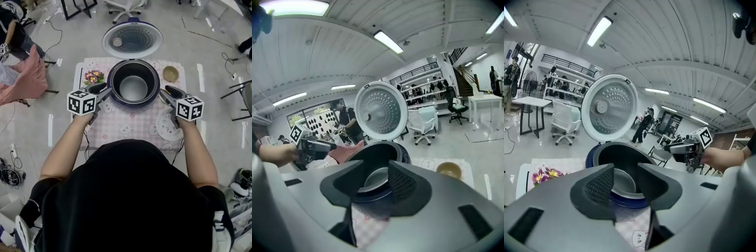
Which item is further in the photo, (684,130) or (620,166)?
(684,130)

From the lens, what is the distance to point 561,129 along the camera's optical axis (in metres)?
1.11

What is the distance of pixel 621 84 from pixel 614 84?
1.33 inches

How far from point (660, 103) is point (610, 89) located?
5.19 metres

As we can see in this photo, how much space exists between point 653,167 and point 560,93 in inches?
175.50

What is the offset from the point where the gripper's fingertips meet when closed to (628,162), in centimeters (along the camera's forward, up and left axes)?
(23.2, -12.0, 0.3)

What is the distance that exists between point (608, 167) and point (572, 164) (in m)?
0.40

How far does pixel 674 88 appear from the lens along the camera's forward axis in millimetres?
2915

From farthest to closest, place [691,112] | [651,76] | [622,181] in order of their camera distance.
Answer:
[691,112] → [651,76] → [622,181]

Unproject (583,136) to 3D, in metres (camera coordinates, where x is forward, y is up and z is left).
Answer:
(1.915, -0.291, 1.326)

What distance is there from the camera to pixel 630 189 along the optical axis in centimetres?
26.1

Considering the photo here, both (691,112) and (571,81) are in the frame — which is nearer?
(571,81)

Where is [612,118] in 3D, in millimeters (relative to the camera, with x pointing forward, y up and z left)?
(298, 31, 71)

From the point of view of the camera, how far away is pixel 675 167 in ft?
8.39

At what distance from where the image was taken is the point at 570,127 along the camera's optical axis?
3.792ft

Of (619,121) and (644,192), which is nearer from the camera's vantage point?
(644,192)

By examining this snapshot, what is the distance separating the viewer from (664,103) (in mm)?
4761

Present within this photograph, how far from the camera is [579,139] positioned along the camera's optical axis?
168.2cm

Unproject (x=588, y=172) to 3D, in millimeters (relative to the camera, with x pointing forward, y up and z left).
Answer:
(61, -48, 41)

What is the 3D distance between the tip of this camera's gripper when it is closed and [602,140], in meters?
0.20

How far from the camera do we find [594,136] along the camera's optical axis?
24.4 centimetres

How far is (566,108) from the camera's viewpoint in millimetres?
1022

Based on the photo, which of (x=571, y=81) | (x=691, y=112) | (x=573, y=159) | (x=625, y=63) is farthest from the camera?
(x=691, y=112)

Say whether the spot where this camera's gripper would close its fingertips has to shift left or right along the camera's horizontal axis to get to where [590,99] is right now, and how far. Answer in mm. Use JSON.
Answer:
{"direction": "left", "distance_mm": 111}

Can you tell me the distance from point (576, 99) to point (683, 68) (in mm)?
4126

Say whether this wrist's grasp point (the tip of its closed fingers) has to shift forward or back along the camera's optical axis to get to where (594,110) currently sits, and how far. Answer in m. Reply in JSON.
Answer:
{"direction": "forward", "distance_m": 0.113}

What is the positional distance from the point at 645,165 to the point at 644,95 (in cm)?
522.8
